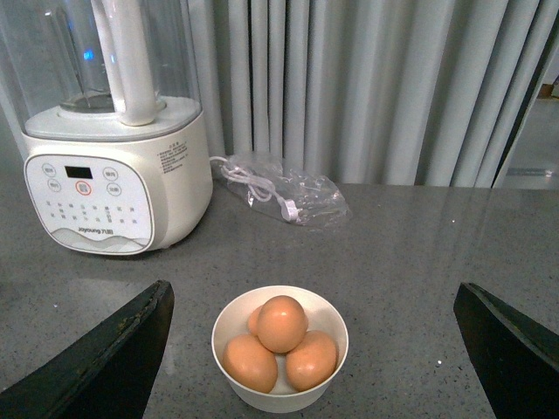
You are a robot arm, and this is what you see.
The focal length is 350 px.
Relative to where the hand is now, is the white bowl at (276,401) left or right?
left
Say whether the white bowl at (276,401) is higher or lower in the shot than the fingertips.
lower
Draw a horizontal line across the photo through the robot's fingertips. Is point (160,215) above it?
yes
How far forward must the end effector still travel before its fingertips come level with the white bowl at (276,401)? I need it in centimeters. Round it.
8
